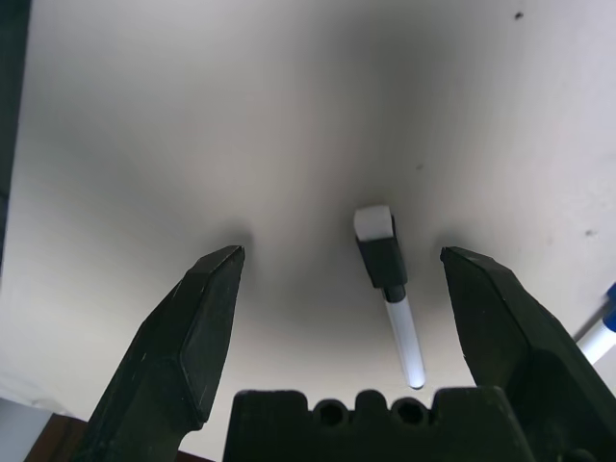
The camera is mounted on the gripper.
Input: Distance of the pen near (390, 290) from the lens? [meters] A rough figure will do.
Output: 0.14 meters.
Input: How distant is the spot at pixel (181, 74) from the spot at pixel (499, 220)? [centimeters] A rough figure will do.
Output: 10 centimeters.
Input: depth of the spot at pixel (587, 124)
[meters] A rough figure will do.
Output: 0.09 meters.
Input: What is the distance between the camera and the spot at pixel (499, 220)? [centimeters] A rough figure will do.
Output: 12 centimeters.
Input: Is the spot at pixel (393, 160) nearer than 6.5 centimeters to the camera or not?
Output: No.
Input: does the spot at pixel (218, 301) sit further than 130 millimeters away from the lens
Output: No.
